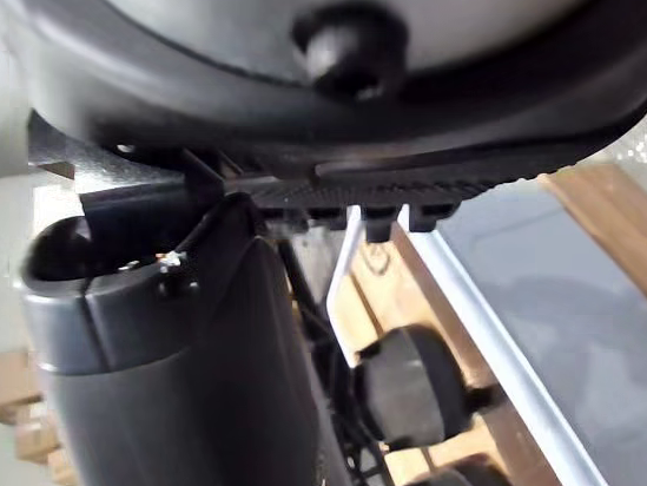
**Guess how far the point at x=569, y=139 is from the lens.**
0.062 m, roughly.

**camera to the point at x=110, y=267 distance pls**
About 0.063 m.

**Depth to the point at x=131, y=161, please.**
I'd say 0.060 m.

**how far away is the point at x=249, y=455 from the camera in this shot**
Roughly 0.061 m from the viewpoint.

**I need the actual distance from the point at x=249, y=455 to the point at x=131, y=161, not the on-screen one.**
approx 0.055 m

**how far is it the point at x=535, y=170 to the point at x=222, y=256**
Approximately 0.060 m.

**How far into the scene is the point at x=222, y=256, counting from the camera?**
It's 0.060 m away.

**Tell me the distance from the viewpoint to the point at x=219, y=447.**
0.056 m, roughly.

